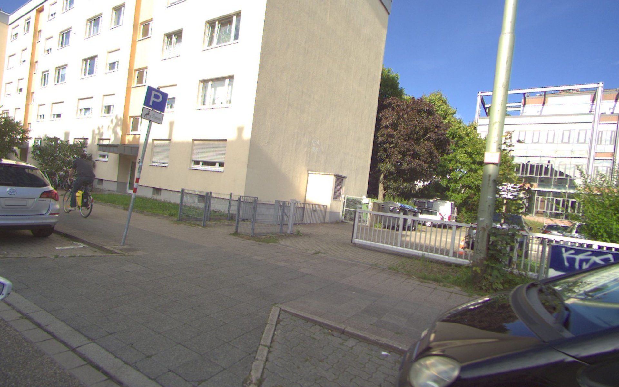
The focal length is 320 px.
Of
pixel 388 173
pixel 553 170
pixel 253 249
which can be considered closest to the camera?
pixel 253 249

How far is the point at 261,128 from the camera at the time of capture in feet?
44.8

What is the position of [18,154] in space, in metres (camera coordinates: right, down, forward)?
(-27.10, -4.28, 29.51)

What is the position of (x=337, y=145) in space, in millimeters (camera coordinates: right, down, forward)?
(1601, -3279, 19112)

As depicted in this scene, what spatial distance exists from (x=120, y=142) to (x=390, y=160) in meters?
18.4

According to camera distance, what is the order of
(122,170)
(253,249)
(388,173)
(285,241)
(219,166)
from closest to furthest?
(253,249) → (285,241) → (219,166) → (122,170) → (388,173)

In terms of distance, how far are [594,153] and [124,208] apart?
44830 millimetres

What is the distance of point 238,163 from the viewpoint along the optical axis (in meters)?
13.5

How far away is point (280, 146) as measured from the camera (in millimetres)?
14727

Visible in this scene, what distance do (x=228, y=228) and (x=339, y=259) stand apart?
181 inches

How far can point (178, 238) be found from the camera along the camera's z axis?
806cm

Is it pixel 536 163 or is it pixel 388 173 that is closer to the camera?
pixel 388 173

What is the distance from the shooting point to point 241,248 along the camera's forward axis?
25.0 ft

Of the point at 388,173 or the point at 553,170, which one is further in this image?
the point at 553,170

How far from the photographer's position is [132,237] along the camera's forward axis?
23.8 feet

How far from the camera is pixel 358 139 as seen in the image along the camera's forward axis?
21323 millimetres

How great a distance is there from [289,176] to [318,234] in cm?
494

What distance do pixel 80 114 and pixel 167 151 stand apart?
1168 centimetres

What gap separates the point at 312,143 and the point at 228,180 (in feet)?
17.1

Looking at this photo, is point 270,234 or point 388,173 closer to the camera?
point 270,234

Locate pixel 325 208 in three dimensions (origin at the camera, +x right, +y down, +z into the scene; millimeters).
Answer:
(747, 321, 16178)

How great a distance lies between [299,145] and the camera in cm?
1602

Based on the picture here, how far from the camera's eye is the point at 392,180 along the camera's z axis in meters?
25.4
